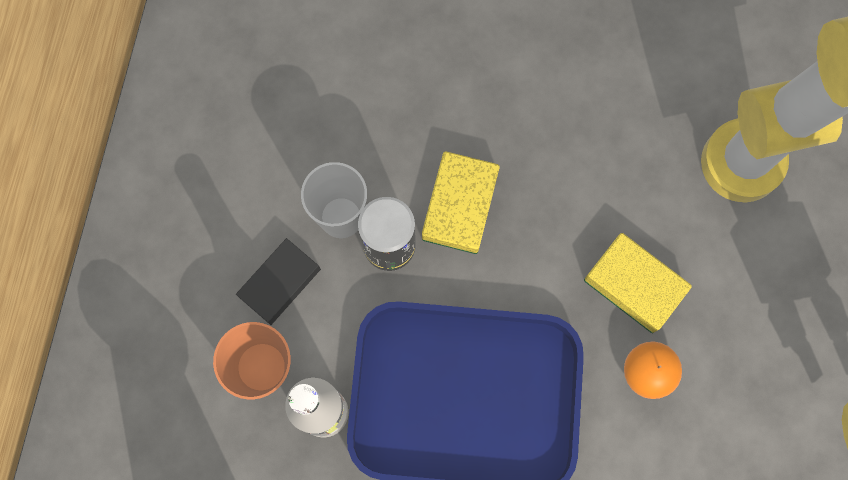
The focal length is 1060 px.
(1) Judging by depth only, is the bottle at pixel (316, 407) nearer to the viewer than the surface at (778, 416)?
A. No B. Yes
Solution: B.
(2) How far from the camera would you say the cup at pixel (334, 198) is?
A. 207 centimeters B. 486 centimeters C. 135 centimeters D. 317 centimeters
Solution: C.
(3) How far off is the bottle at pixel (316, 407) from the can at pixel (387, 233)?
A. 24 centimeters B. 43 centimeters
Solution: A.
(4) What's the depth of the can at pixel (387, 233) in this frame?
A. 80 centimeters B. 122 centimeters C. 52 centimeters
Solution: B.
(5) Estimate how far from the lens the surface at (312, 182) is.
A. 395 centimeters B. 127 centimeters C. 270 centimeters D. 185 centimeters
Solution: B.
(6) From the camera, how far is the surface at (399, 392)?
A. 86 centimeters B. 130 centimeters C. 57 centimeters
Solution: B.
